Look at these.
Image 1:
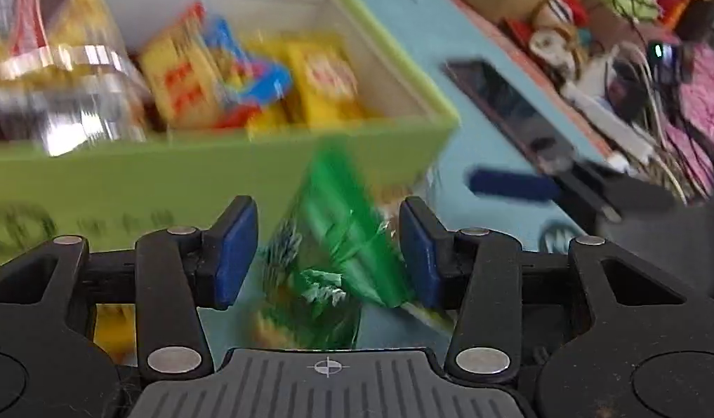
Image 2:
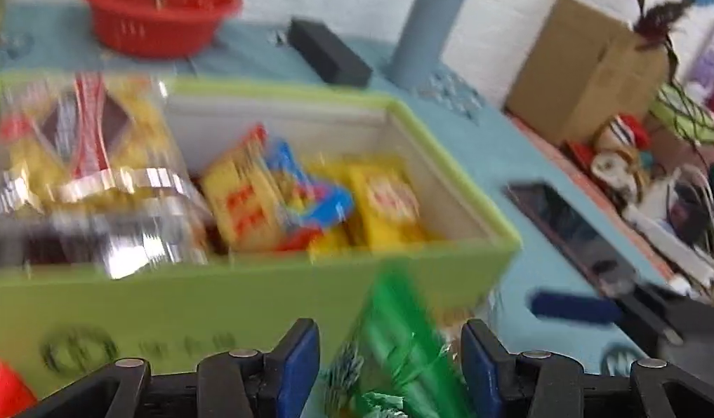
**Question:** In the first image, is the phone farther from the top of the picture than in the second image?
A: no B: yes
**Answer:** A

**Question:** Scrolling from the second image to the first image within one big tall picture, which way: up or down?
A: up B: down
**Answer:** B

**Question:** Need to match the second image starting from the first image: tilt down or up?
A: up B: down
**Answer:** A

